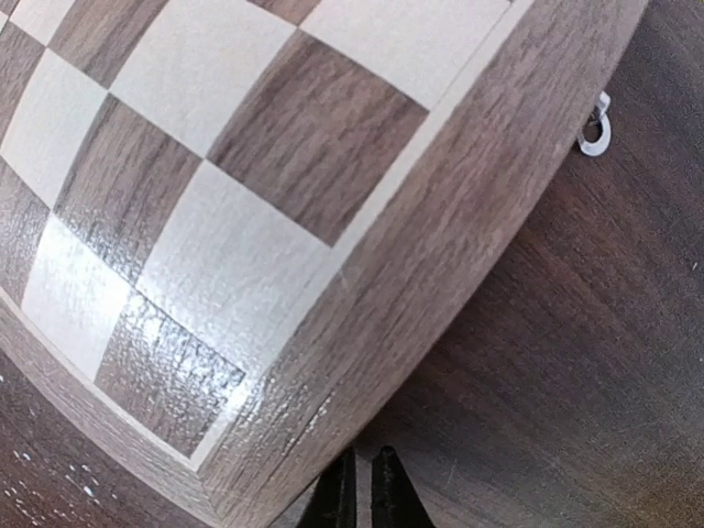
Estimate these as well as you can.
- Any idea how far the spot at <598, 430> is from the spot at <585, 205>, in metres? Answer in a sentence.
- The direct distance between the spot at <598, 430> and the spot at <585, 205> works out to 0.074 meters.
- How far does the camera sit from the spot at <598, 430>, in metres? Answer in a sentence.
- The estimated depth of the spot at <598, 430> from the camera is 0.097 meters.
- Find the distance between the spot at <446, 418> and the camera. I need it in metres. Answer in a sentence.
- From where the picture was taken, the spot at <446, 418> is about 0.097 meters away.
- Estimate the distance between the camera and the spot at <242, 97>. I need it in metres. Answer in a sentence.
- The camera is separated from the spot at <242, 97> by 0.060 meters.
